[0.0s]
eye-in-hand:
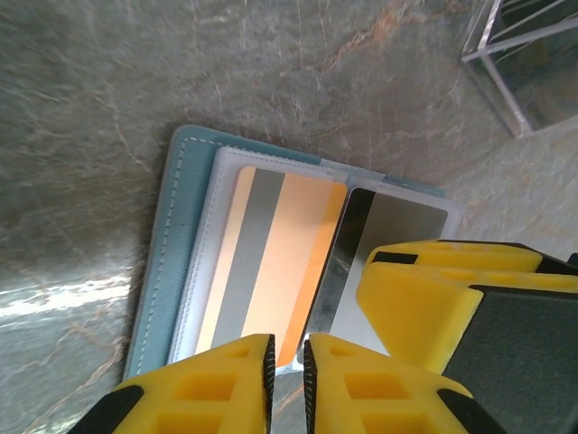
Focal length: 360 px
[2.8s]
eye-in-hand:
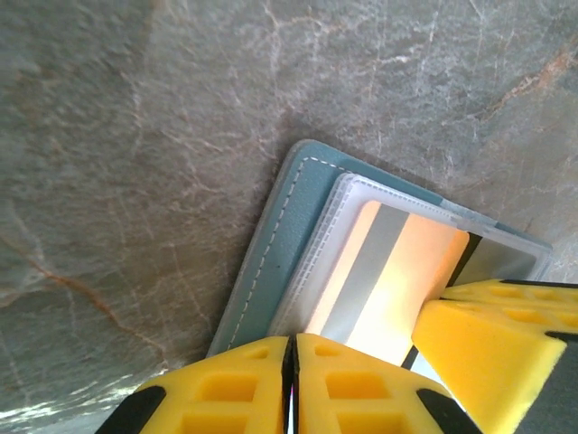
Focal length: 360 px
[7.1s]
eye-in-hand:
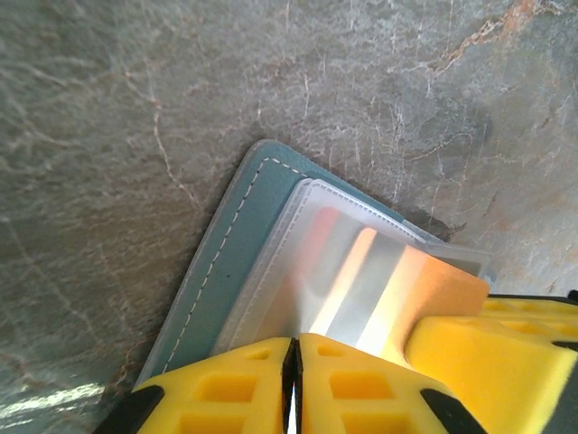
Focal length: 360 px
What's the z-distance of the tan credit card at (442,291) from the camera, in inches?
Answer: 4.5
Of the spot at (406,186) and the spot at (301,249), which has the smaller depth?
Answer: spot at (301,249)
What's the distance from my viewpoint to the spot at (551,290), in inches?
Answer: 10.5
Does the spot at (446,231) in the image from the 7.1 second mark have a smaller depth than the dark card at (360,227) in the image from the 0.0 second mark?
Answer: yes
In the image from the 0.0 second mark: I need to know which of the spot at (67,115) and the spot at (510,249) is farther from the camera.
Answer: spot at (510,249)
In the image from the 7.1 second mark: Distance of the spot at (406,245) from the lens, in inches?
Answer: 4.1
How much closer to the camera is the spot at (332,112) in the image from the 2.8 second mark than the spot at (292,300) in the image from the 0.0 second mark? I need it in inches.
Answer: 2.6
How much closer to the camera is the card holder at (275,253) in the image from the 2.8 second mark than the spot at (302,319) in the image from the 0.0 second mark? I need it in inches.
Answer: 2.8
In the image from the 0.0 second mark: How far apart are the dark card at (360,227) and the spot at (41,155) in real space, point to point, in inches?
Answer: 4.6
